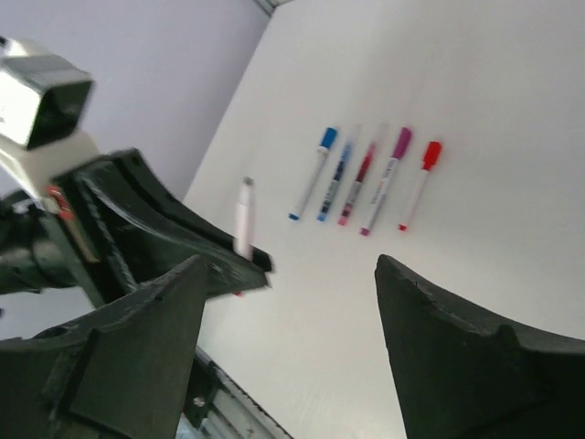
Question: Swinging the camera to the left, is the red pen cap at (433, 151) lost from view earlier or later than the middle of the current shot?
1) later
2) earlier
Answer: 2)

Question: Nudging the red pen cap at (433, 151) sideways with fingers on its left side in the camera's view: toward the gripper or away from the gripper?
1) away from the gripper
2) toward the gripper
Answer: 1)

